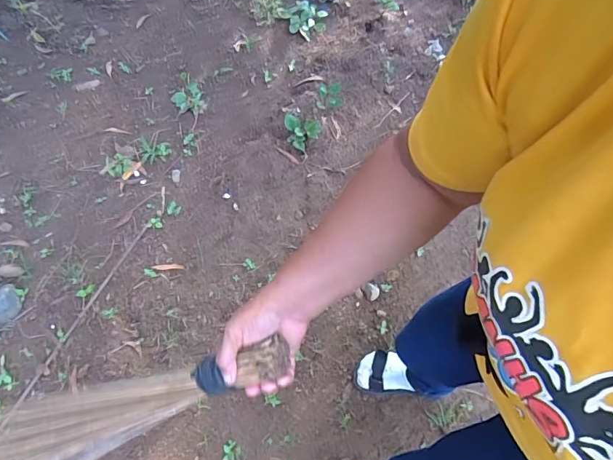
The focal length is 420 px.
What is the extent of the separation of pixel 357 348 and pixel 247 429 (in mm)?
356

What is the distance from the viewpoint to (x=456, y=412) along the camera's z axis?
1123mm

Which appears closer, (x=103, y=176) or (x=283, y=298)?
(x=283, y=298)

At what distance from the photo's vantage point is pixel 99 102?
1.615m

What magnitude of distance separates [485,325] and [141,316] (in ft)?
3.727

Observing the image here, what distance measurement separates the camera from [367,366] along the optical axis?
3.722 ft

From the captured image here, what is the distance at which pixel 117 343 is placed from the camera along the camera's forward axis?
116.0 centimetres

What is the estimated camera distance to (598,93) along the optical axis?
0.191 m

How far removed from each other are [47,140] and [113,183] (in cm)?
31.1

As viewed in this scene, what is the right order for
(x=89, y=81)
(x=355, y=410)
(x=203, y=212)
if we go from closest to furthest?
(x=355, y=410) → (x=203, y=212) → (x=89, y=81)

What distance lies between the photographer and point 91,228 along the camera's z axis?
1.373m

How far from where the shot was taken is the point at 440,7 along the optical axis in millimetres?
2067

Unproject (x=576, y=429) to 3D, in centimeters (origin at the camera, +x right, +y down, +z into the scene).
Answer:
(14.4, 10.7, 24.9)

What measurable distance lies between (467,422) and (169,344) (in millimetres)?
796

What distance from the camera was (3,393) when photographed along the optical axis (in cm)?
110.2

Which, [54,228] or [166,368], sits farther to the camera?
[54,228]

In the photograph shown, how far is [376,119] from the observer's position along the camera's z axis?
159.1 centimetres

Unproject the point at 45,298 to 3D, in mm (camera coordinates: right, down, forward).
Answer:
(-829, 216, 1248)

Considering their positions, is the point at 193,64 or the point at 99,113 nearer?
the point at 99,113

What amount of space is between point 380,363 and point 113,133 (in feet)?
4.226

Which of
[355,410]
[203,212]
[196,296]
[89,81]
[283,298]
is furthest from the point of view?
[89,81]

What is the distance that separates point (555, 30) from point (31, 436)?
726 mm

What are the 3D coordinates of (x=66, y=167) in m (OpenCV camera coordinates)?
(-0.893, -0.233, 1.454)
